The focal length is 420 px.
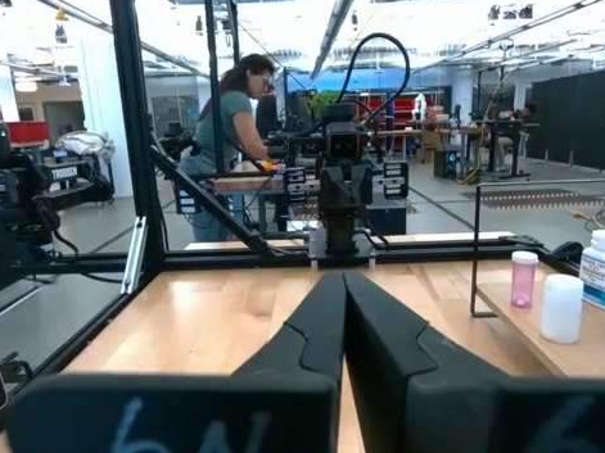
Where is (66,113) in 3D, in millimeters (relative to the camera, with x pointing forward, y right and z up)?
(4083, -2376, 1135)

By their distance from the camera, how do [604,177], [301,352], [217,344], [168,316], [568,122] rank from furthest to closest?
[568,122] > [604,177] > [168,316] > [217,344] > [301,352]

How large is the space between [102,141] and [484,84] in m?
4.120

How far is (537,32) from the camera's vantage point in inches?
175.21

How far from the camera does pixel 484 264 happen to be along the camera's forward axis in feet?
2.485

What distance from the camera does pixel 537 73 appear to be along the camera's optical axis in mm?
4671

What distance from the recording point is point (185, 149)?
7.527 ft

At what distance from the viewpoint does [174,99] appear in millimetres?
4387

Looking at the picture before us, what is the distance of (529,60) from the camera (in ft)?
15.007

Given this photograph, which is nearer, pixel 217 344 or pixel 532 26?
pixel 217 344

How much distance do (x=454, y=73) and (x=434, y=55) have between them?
0.398m

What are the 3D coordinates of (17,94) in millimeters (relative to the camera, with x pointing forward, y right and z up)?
(3934, -2773, 1285)

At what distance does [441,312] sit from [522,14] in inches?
196.39

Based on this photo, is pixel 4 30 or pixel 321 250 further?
pixel 4 30

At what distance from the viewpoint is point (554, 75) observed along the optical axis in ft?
15.183

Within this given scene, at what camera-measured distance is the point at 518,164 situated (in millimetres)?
4642

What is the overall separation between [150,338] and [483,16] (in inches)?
197.93

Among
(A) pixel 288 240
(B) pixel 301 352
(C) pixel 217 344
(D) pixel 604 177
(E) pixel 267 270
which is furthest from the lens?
(D) pixel 604 177

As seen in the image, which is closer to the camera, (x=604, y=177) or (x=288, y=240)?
(x=288, y=240)

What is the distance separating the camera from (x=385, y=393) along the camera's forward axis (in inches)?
2.84

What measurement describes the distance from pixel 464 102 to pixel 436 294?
4802 millimetres

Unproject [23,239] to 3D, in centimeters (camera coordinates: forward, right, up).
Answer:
(74.0, -50.8, -2.4)

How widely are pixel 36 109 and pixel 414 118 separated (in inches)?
157.72
